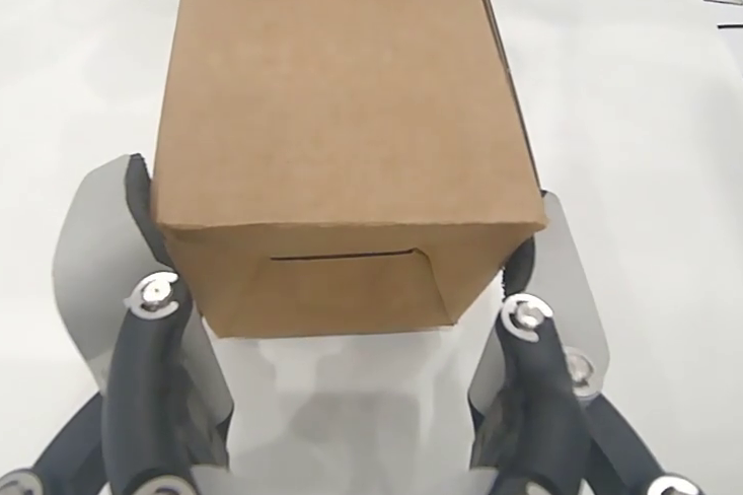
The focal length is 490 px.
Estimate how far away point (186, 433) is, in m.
0.072
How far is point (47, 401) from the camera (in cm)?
15.0
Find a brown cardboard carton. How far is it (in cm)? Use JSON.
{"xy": [347, 167], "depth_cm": 10.1}
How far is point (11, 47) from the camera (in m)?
0.231
